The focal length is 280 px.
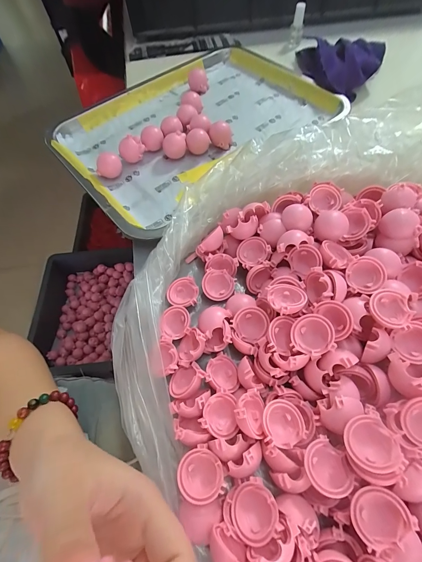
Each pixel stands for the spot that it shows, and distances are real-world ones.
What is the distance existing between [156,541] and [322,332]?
6.26 inches

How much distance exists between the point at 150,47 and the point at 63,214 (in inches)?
51.78

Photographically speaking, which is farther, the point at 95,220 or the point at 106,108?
the point at 95,220

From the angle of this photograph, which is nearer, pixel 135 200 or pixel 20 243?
pixel 135 200

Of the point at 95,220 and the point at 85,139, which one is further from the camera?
the point at 95,220

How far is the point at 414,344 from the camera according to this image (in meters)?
0.207

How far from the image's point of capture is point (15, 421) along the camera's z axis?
21.1 centimetres

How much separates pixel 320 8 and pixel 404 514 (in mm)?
751

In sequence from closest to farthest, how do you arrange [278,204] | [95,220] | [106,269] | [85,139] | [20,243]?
[278,204] < [85,139] < [106,269] < [95,220] < [20,243]

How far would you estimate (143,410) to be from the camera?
0.206 m

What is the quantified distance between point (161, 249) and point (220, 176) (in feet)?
0.327

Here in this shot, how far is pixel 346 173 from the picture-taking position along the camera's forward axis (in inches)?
10.66

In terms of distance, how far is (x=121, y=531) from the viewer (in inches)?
5.87

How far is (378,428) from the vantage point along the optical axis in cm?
17.1

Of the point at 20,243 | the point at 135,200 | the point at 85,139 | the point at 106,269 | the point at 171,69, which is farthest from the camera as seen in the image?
the point at 20,243

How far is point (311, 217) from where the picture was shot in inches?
10.13

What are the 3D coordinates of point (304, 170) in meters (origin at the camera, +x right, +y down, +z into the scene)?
(0.089, -0.105, 0.268)

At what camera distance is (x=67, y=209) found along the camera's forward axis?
1.585 meters

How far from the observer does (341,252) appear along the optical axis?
24.5 centimetres

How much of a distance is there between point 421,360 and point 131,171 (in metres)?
0.350

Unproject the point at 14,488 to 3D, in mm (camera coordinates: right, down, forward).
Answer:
(-189, 200, 272)

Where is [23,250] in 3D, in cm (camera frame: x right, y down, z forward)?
(-108.7, -17.6, 164.0)
